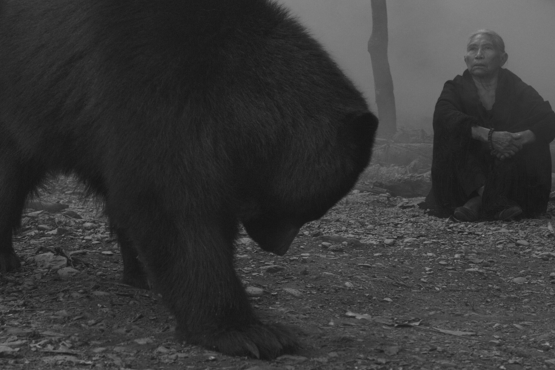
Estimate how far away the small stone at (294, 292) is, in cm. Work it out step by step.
Opposite edges: (282, 288), (302, 294)
True span ≈ 10.0 cm
Span in pixels = sqrt((302 - 282)^2 + (294 - 288)^2) = 21 px
Focal length ≈ 700 px
Distance from the camera = focal length * true span / span in pixels = 700 * 10.0 / 21 = 333.3 cm
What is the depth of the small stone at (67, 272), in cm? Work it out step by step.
Opposite edges: (58, 275), (78, 270)
True span ≈ 10.2 cm
Span in pixels = sqrt((78 - 58)^2 + (275 - 270)^2) = 21 px
Distance from the camera = focal length * true span / span in pixels = 700 * 10.2 / 21 = 340.0 cm
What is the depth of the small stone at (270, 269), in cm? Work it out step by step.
Opposite edges: (260, 270), (285, 267)
True span ≈ 13.5 cm
Span in pixels = sqrt((285 - 260)^2 + (270 - 267)^2) = 25 px
Distance from the camera = focal length * true span / span in pixels = 700 * 13.5 / 25 = 378.0 cm
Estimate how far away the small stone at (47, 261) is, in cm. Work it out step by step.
Opposite edges: (27, 259), (66, 264)
True span ≈ 20.5 cm
Span in pixels = sqrt((66 - 27)^2 + (264 - 259)^2) = 39 px
Distance from the camera = focal length * true span / span in pixels = 700 * 20.5 / 39 = 367.9 cm
